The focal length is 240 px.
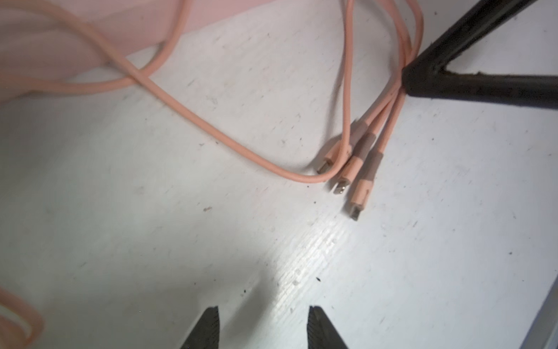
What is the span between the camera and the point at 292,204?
12.3 centimetres

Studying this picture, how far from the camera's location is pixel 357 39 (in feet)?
0.473

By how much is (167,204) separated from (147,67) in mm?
58

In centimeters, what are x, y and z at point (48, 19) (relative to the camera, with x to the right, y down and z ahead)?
(-7.5, -4.7, 7.5)

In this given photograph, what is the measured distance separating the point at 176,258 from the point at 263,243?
1.60 inches

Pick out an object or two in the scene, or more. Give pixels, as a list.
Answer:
- thin pink cable (187, 111)

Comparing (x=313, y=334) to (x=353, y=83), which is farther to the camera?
(x=353, y=83)

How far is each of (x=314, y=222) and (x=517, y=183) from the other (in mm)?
155

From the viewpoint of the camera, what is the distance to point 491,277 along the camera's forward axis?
16.0cm

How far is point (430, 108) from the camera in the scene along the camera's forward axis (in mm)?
157

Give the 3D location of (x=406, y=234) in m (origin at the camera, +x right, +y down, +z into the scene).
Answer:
(0.074, 0.033, 0.143)

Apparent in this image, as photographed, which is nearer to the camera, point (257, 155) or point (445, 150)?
point (257, 155)

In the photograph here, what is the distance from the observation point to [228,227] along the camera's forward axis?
11.2 cm

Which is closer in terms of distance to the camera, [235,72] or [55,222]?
[55,222]

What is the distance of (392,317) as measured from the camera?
0.442 ft

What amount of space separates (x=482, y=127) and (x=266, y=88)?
0.149m

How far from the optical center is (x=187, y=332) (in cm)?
10.2

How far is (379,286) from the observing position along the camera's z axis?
13.4cm
